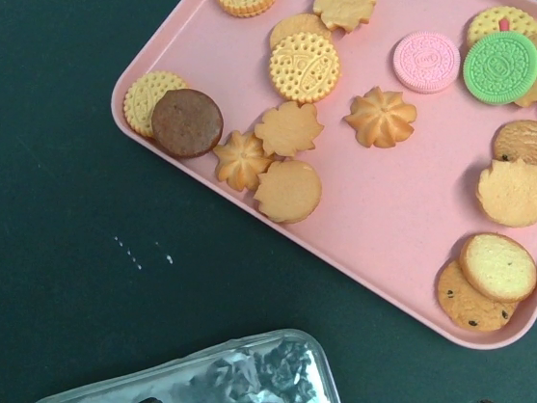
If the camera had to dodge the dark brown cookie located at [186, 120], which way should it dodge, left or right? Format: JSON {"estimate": "right"}
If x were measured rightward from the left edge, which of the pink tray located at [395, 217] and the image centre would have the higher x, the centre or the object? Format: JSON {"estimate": "the object"}
